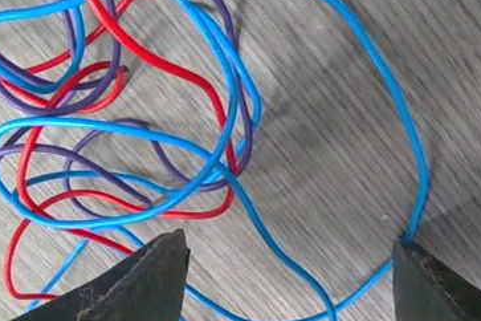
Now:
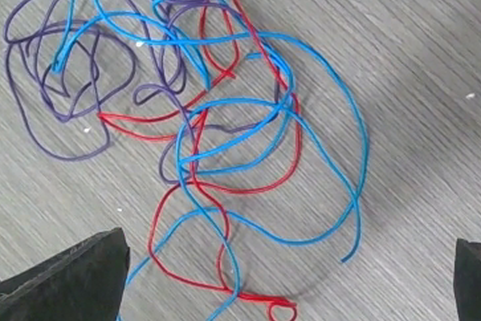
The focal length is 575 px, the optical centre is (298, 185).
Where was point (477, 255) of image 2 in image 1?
on the gripper
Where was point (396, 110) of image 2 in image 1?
out of view
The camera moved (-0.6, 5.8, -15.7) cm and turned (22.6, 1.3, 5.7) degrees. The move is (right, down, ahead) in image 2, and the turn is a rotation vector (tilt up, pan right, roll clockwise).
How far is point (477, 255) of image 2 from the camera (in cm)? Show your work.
Same point in image 1: it moves with the camera, so can't triangulate
Depth ≈ 13.3 cm
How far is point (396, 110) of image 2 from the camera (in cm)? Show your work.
Same point in image 1: out of view, so can't triangulate
Depth ≈ 27.7 cm
